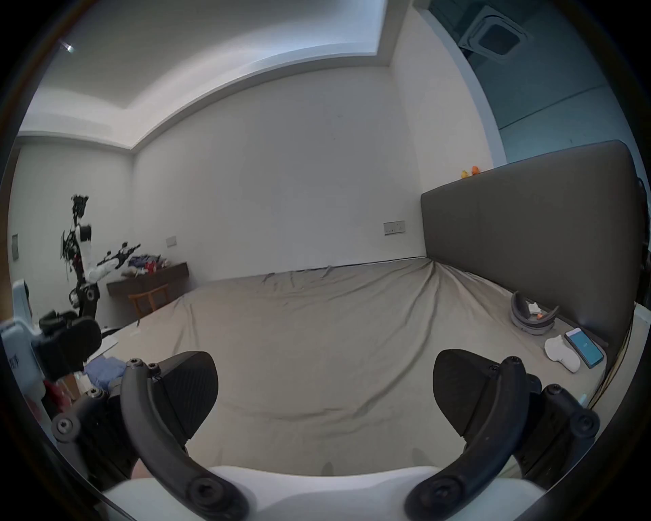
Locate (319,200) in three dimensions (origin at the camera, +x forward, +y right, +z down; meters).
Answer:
(1.446, -0.049, -0.464)

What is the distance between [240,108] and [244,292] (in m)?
1.67

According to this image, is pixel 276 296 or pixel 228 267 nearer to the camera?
pixel 276 296

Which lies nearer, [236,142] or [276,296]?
[276,296]

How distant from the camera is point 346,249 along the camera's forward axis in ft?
4.92

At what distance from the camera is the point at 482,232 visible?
26.64 inches

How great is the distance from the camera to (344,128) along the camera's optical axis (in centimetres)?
130.9

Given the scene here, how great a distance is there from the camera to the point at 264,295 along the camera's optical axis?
3.433 ft

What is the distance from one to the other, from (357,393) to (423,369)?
160 mm

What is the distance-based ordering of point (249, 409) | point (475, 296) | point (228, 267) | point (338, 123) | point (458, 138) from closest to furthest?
point (249, 409) < point (475, 296) < point (458, 138) < point (338, 123) < point (228, 267)

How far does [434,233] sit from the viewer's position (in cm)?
120.3

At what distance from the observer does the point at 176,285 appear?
1.68m

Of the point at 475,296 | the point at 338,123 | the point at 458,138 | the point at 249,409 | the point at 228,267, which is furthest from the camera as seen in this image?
the point at 228,267

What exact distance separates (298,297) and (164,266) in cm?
158.0

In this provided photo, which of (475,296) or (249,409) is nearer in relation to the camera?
(249,409)

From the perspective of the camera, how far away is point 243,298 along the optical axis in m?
1.04

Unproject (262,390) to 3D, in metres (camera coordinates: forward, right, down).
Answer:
(0.363, -0.145, 0.298)

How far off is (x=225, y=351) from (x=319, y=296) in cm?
50.7

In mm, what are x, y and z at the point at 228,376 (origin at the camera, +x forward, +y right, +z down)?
(410, -257, 307)

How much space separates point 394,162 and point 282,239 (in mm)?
1082

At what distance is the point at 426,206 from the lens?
4.143 feet

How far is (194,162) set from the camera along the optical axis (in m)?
1.45

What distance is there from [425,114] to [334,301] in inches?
53.81
